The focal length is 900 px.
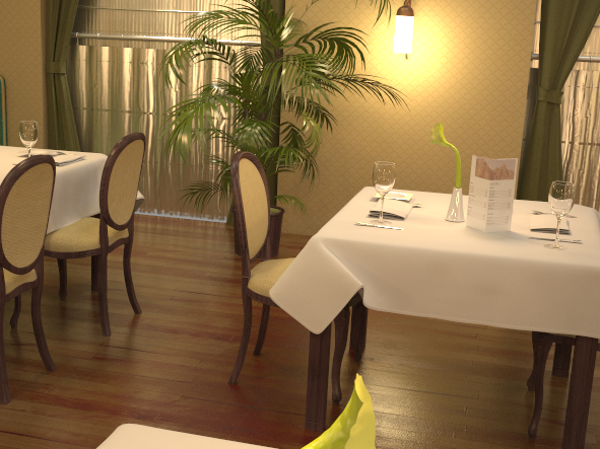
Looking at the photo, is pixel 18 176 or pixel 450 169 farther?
pixel 450 169

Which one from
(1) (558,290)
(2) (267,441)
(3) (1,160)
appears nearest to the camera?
(1) (558,290)

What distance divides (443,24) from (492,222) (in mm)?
2920

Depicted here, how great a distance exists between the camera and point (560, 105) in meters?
6.08

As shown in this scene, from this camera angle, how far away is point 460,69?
19.7 feet

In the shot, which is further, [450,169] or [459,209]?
[450,169]

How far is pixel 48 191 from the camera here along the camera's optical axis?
142 inches

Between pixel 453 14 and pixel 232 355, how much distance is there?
3009mm

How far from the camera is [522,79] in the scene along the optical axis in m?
5.93

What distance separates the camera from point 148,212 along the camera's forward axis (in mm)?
6928

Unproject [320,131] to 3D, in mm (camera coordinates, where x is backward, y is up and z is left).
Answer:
(-6309, 652, -140)

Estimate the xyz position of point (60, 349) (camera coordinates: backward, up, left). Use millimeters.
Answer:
(-4037, -567, 1087)

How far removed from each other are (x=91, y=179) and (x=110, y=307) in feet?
2.21

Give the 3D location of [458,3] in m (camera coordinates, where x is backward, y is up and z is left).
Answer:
(-5.93, 1.44, -1.03)

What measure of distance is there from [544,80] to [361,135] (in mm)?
1244

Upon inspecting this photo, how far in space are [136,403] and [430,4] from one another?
11.8ft

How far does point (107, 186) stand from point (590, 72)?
11.4 ft

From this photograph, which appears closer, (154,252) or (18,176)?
(18,176)

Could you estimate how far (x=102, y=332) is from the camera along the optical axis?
427 cm

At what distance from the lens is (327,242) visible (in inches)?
124

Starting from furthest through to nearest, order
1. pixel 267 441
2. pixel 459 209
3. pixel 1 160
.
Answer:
pixel 1 160, pixel 459 209, pixel 267 441

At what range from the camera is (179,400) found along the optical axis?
3.56 meters

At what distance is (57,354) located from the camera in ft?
13.0
